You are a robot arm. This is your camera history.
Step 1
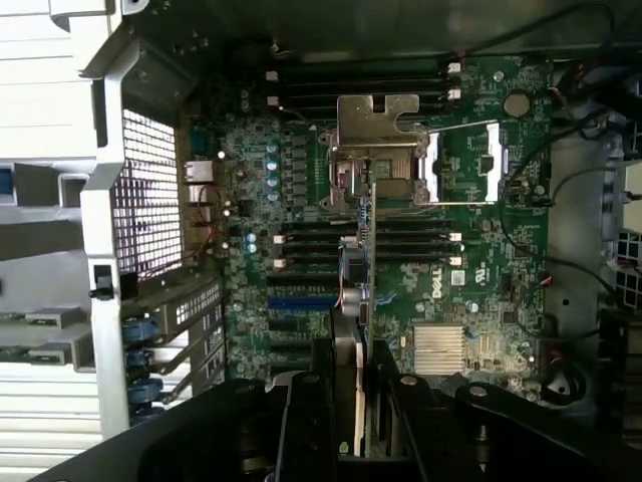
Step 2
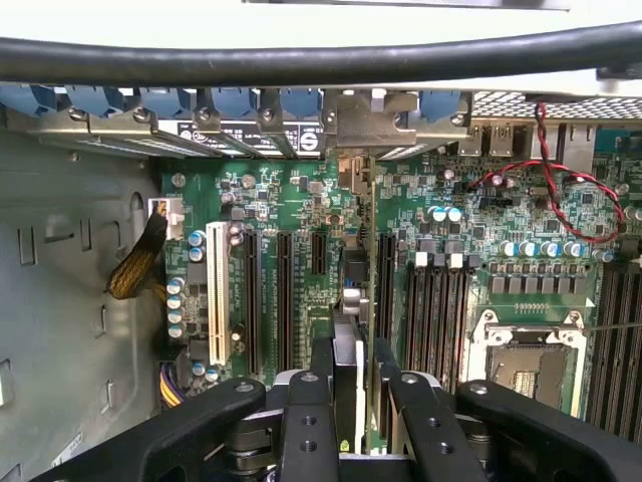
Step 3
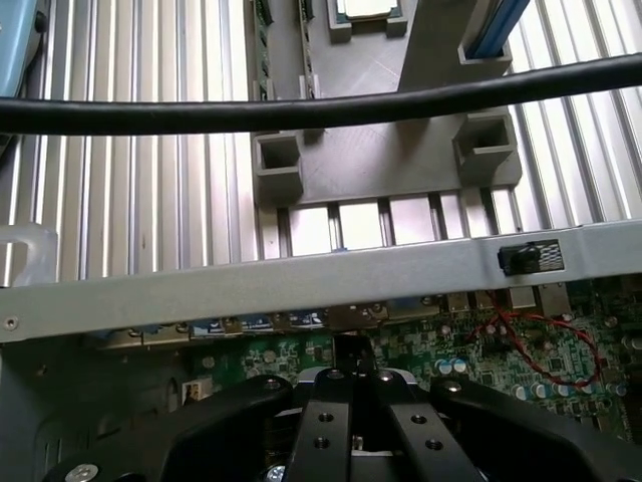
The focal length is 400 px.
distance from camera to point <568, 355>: 10.1 inches
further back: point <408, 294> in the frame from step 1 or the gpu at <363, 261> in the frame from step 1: Point <408, 294> in the frame from step 1
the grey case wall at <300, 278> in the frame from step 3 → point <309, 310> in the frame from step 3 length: 0.4 inches
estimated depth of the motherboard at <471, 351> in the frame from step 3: 10.2 inches
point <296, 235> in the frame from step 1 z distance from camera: 13.6 inches
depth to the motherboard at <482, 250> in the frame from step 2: 9.6 inches
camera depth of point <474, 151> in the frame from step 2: 8.7 inches
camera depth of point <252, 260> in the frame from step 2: 9.3 inches
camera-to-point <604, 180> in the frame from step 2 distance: 9.4 inches
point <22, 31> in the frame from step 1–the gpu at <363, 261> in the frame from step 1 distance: 16.9 inches
